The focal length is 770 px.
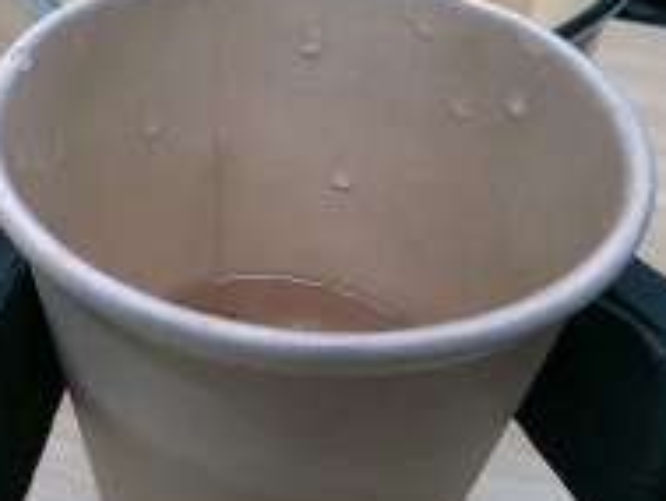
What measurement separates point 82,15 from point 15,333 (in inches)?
1.53

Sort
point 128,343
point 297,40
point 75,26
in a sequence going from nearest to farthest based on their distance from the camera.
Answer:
point 128,343
point 75,26
point 297,40

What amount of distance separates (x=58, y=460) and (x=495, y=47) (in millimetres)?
187

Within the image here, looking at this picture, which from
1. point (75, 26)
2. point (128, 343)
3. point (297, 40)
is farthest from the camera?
point (297, 40)

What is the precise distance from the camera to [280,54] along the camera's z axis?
11.2cm

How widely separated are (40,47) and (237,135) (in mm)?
44

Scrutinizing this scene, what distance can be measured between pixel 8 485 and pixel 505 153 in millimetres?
70

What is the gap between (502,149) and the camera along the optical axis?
0.329 ft

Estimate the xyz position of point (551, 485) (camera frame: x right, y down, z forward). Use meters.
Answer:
(0.063, 0.069, 0.238)

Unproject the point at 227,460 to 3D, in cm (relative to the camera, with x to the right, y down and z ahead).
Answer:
(-1.0, 1.9, 6.8)

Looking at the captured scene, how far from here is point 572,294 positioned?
64mm

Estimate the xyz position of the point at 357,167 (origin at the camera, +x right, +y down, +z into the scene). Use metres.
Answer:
(0.003, -0.013, 0.123)

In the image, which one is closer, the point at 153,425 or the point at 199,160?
the point at 153,425

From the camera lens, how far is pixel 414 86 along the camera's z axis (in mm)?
107

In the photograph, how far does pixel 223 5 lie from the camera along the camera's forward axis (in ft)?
0.34

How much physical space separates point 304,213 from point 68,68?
0.181 ft

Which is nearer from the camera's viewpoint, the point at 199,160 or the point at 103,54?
the point at 103,54

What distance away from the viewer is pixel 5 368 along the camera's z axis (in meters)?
0.07

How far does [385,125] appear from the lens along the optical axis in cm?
11.5

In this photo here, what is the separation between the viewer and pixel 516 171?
99mm

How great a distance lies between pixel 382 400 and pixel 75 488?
185 millimetres

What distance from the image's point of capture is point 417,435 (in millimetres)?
68

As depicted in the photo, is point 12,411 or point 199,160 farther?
point 199,160
